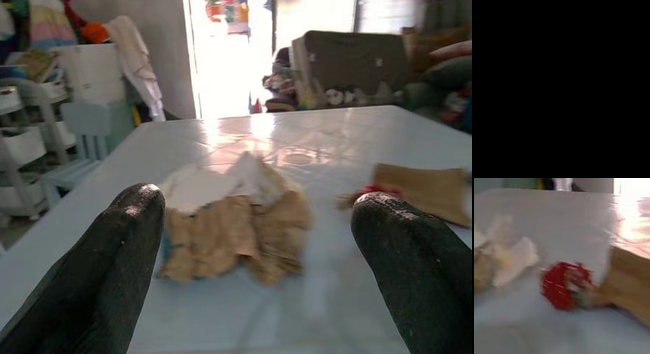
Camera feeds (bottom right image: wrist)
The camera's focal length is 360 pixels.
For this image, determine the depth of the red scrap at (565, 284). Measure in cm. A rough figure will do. Looks like 33cm.
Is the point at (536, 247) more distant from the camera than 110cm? No
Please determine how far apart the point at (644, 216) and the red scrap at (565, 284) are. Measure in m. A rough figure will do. roughly 0.44m
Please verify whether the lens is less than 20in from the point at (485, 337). Yes
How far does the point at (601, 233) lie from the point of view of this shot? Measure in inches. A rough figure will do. Somewhere near 24in.
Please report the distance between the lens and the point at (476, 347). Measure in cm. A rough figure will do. Roughly 29cm.
